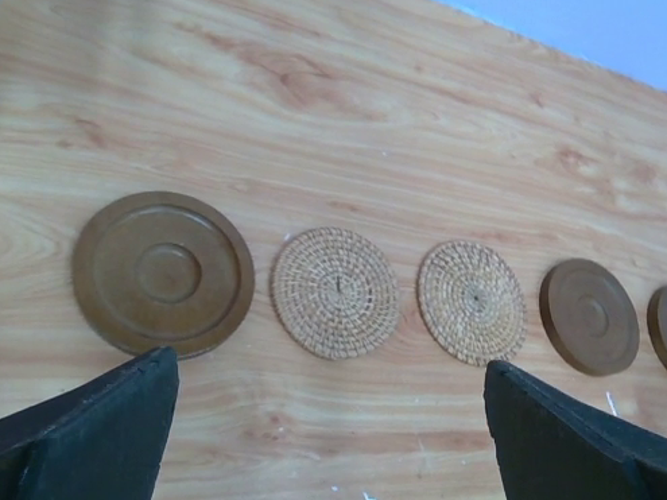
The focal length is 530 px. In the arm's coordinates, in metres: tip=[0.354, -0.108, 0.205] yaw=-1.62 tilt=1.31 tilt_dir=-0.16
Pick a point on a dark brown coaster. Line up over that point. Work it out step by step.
Dark brown coaster: pixel (163, 270)
Spot straight below the gripper: (202, 450)
Gap right in the picture: about -0.039 m
Gap up in the picture: about 0.104 m
Picture right, in the arm's axes = (cos(yaw), sin(yaw)) = (cos(-1.62), sin(-1.62)) = (-0.049, -0.999)
Picture up, in the arm's axes = (-sin(yaw), cos(yaw)) = (0.999, -0.049)
Move = gap right * picture right + gap up * picture up = -0.039 * (-0.049, -0.999) + 0.104 * (0.999, -0.049) = (0.106, 0.034) m
Target = tip + move = (0.354, -0.108) + (0.106, 0.034) = (0.460, -0.074) m
Distance to move = sqrt(0.106^2 + 0.034^2) = 0.111 m
Lined up before moving (within 0.02 m)? 0.111 >= 0.02, so no
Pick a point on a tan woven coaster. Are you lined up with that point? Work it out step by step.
Tan woven coaster: pixel (333, 278)
Spot straight below the gripper: (202, 450)
Gap right in the picture: about 0.076 m
Gap up in the picture: about 0.125 m
Picture right, in the arm's axes = (cos(yaw), sin(yaw)) = (cos(-1.62), sin(-1.62)) = (-0.049, -0.999)
Picture up, in the arm's axes = (-sin(yaw), cos(yaw)) = (0.999, -0.049)
Move = gap right * picture right + gap up * picture up = 0.076 * (-0.049, -0.999) + 0.125 * (0.999, -0.049) = (0.121, -0.082) m
Target = tip + move = (0.354, -0.108) + (0.121, -0.082) = (0.475, -0.190) m
Distance to move = sqrt(0.121^2 + (-0.082)^2) = 0.146 m
Lined up (within 0.02 m)? 0.146 >= 0.02, so no
